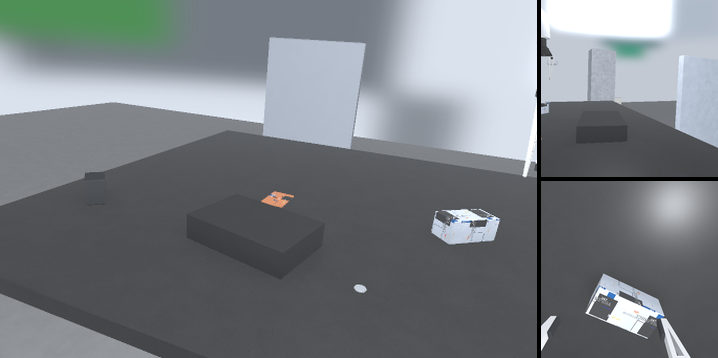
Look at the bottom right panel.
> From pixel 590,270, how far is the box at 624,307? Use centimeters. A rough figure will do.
8 cm.
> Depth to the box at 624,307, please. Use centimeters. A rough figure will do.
23 cm.
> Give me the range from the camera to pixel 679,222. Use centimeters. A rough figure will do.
23 cm.
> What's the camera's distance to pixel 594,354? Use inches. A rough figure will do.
13 in.
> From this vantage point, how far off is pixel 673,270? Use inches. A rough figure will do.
10 in.
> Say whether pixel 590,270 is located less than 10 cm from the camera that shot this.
No.
